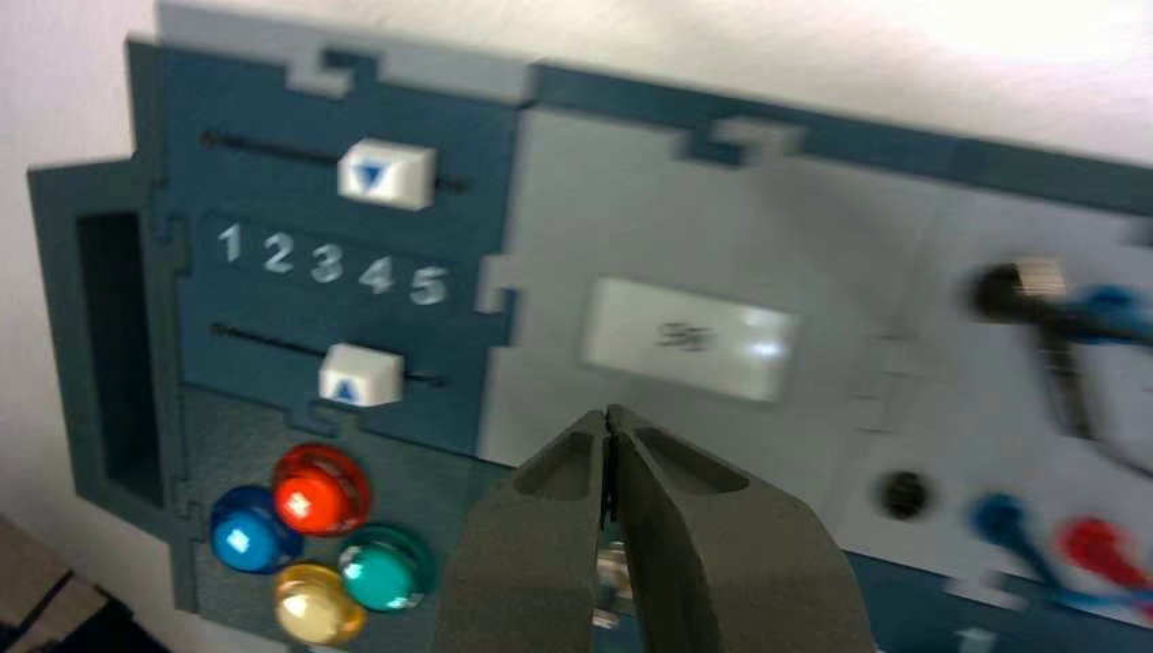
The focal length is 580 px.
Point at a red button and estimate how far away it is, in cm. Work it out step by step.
Pixel: (322, 495)
Edge pixels: (273, 490), (369, 490)
Span in the image = 369 − 273 = 96 px
True span ≈ 2.9 cm
Depth = focal length × true span ÷ span in the image = 580 × 2.9 ÷ 96 = 17.5 cm
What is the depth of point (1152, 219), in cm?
12.2
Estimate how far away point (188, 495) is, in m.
0.198
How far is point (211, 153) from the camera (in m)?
0.156
